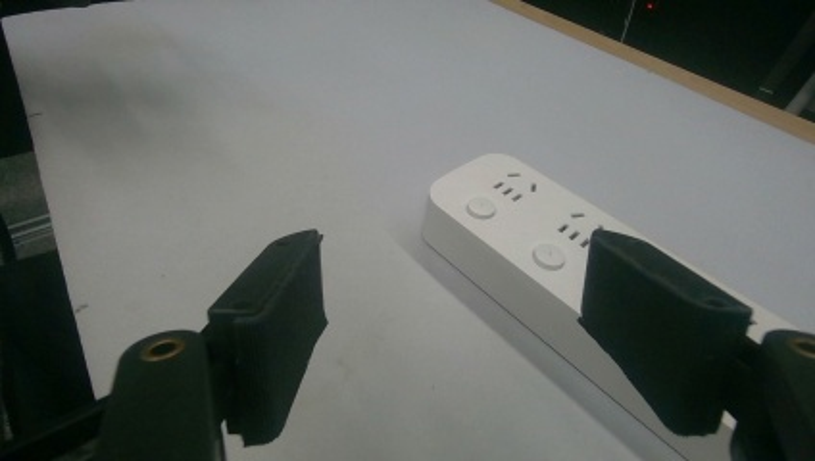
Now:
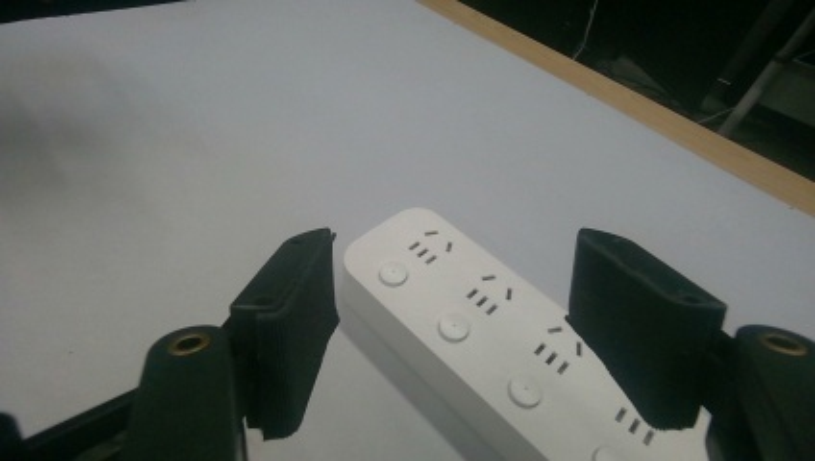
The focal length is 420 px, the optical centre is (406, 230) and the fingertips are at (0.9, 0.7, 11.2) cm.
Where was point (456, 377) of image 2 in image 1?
[556, 302]
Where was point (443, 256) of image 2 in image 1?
[528, 195]
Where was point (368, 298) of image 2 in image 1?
[457, 228]
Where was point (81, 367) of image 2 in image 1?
[174, 289]
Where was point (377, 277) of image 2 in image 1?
[465, 210]
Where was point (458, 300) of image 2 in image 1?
[550, 233]
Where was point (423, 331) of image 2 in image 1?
[518, 258]
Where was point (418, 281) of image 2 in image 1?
[506, 215]
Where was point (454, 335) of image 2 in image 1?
[551, 262]
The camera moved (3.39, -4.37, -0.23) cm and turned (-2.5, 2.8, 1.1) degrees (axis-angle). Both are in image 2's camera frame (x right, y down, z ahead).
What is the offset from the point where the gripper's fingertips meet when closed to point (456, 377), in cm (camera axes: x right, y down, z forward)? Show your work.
Match in image 1: (556, 302)
Lens distortion: small
Without the rotation = (556, 302) rotated by (2.5, -2.8, -1.1) degrees = (534, 280)
Parallax in y = 280 - 377 = -97 px
Pixels from centre = 280 - 230 = 50 px
Depth = (focal length * move down - pixels from centre * move ahead) / parallax = (420 * (-4.37) - 50 * (-0.23)) / (-97) = (-1835.4 - (-11.5)) / (-97) = -1823.9 / (-97) = 18.8 cm
Right of the camera = (x - centre x) * depth / focal length = (456 - 406) * 18.8 / 420 = 2.2 cm
Down from the camera = (y - centre y) * depth / focal length = (377 - 230) * 18.8 / 420 = 6.6 cm
Offset = (right, down, depth) - fingertips = (2.2, 6.6, 18.8) - (0.9, 0.7, 11.2) = (1.3, 5.9, 7.6) cm
Between the fingers? no
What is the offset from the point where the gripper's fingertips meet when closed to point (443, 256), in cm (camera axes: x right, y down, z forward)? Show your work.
Match in image 1: (528, 195)
Lens distortion: small
Without the rotation = (528, 195) rotated by (2.5, -2.8, -1.1) degrees = (506, 175)
Parallax in y = 175 - 256 = -81 px
Pixels from centre = 175 - 230 = -55 px
Depth = (focal length * move down - pixels from centre * move ahead) / parallax = (420 * (-4.37) - (-55) * (-0.23)) / (-81) = (-1835.4 - 12.65) / (-81) = -1848.05 / (-81) = 22.8 cm
Right of the camera = (x - centre x) * depth / focal length = (443 - 406) * 22.8 / 420 = 2.0 cm
Down from the camera = (y - centre y) * depth / focal length = (256 - 230) * 22.8 / 420 = 1.4 cm
Offset = (right, down, depth) - fingertips = (2.0, 1.4, 22.8) - (0.9, 0.7, 11.2) = (1.1, 0.7, 11.6) cm
Between the fingers? no
